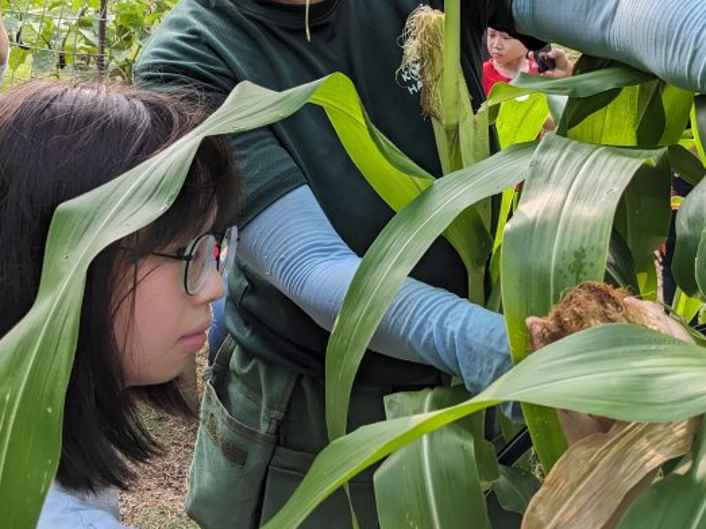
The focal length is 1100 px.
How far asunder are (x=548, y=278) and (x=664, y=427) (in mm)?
110

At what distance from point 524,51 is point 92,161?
1281 mm

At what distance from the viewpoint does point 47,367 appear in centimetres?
44

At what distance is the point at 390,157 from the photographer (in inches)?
26.6

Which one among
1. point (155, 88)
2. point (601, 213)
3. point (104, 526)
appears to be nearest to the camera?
point (601, 213)

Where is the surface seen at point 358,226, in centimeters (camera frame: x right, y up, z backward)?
(0, 3, -86)

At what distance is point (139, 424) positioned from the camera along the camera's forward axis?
746 mm

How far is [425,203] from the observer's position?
23.3 inches

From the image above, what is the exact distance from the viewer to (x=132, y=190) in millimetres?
522

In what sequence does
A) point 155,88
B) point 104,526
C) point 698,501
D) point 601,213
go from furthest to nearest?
point 155,88
point 104,526
point 601,213
point 698,501

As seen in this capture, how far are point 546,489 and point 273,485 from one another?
58 centimetres

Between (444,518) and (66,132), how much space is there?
33 centimetres

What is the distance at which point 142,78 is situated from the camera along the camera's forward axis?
840mm

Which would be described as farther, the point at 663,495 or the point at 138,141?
the point at 138,141

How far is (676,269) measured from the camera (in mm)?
599

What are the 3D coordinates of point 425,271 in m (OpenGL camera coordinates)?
(0.06, -0.01, -0.87)

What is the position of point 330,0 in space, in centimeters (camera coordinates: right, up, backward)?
(-2, 21, -85)

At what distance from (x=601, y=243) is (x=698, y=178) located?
0.87ft

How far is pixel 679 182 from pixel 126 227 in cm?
136

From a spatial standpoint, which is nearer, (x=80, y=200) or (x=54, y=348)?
(x=54, y=348)

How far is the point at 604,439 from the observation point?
43cm

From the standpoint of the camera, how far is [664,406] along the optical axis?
1.19 ft

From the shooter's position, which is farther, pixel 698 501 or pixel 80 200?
pixel 80 200
